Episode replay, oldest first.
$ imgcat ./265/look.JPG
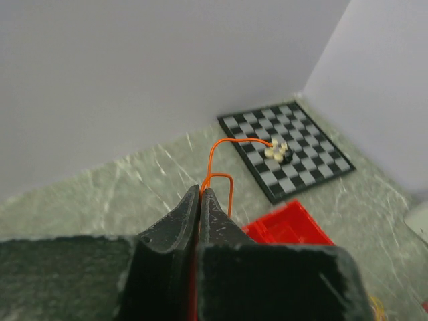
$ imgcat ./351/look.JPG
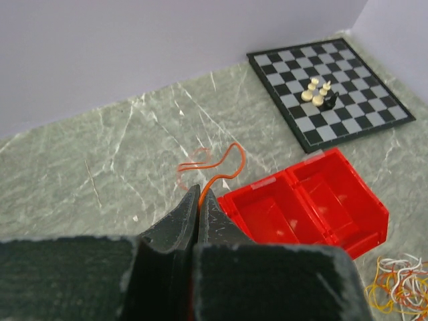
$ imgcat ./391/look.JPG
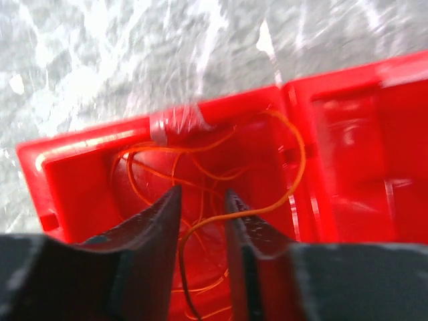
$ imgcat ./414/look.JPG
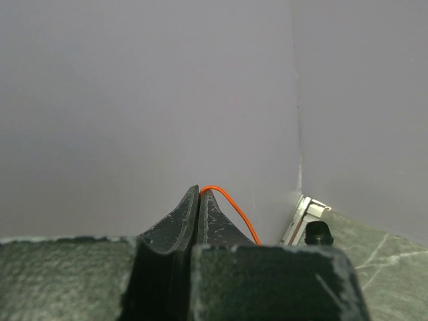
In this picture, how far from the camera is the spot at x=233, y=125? 26.0 cm.
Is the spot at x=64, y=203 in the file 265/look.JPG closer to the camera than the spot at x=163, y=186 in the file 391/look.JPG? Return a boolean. False
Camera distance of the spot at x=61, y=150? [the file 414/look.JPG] 14.3 cm.
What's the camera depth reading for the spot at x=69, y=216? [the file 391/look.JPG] 11.7 cm.
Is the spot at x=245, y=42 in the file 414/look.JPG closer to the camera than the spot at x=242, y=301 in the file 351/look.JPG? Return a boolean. False
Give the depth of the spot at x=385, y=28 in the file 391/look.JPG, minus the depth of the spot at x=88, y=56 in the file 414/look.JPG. 7.3 cm.
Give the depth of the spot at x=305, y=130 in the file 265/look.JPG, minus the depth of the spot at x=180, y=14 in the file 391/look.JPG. 64.9 cm.
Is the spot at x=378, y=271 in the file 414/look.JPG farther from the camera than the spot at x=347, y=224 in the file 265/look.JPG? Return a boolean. False
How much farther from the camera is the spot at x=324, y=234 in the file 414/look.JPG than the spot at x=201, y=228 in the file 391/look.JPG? 26.1 cm.
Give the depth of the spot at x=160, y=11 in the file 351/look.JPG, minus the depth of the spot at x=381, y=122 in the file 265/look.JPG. -32.5 cm.
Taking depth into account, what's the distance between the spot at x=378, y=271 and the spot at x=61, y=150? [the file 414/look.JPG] 50.8 cm.
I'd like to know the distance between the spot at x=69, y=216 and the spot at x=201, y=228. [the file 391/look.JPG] 10.4 cm.
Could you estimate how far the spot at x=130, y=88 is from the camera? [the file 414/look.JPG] 16.1 cm.
